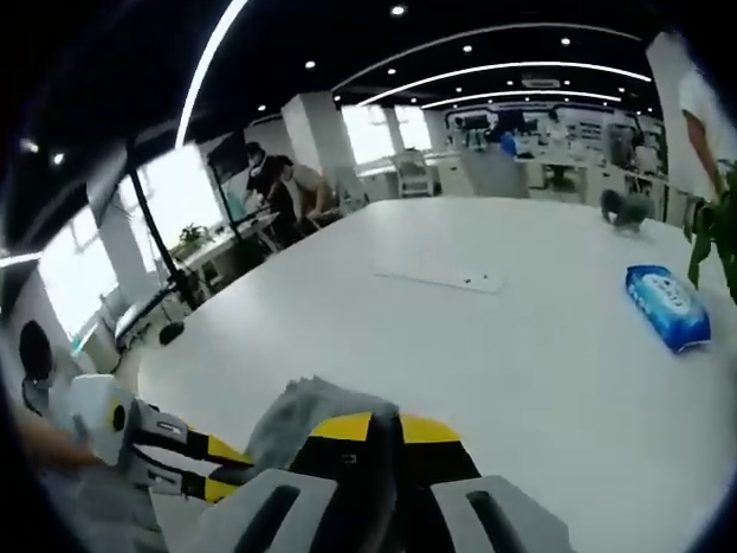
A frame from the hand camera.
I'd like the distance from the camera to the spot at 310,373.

0.303 meters

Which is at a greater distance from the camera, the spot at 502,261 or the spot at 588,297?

the spot at 502,261

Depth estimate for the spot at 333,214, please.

2.098 meters

